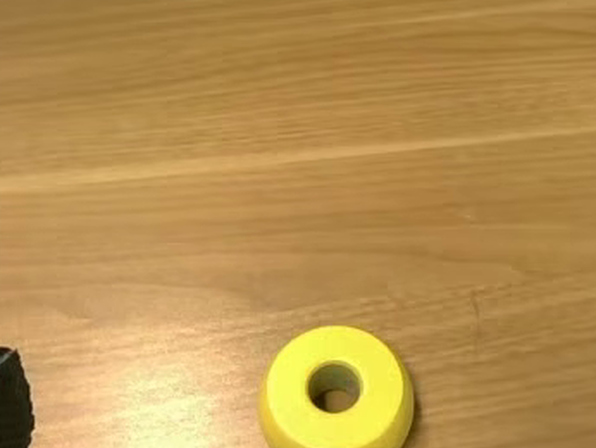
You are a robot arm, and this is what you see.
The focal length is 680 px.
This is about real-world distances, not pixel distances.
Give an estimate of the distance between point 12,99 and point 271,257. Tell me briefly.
It comes to 0.182 m.

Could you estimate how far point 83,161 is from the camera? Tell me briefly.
It's 0.321 m away.

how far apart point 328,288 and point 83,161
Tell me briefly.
About 0.138 m.

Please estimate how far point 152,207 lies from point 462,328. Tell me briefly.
It comes to 0.140 m.

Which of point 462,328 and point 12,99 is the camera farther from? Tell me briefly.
point 12,99

